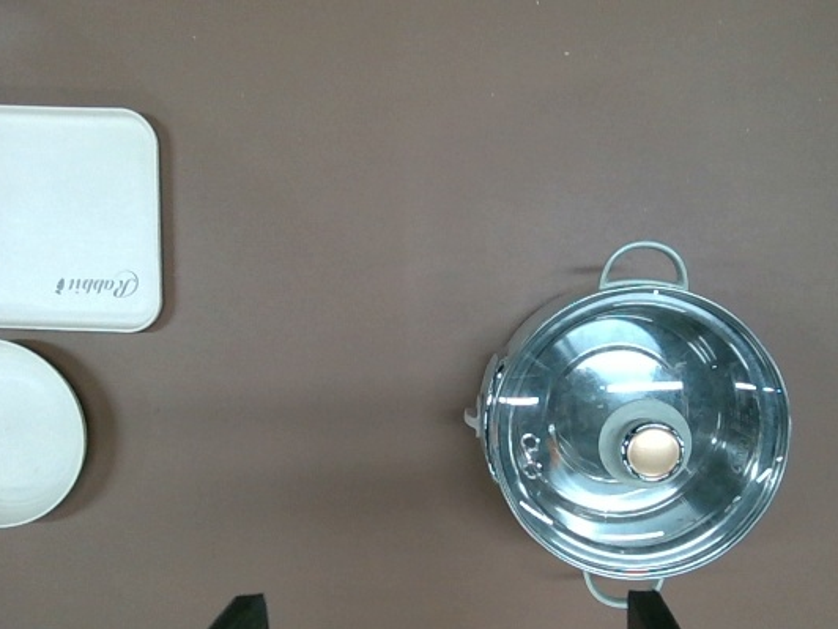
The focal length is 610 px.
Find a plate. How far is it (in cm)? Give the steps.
Position in the image: (32, 413)
Edges: (33, 353), (33, 519)
Apparent span = 519 - 353 = 166 px
Physical span ~ 17.5 cm
Depth = focal length * physical span / apparent span = 610 * 17.5 / 166 = 64.3 cm
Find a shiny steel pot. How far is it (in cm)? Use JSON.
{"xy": [630, 416], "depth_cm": 45.6}
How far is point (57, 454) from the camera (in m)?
0.640
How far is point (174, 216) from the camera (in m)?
0.615
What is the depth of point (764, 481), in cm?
50.4
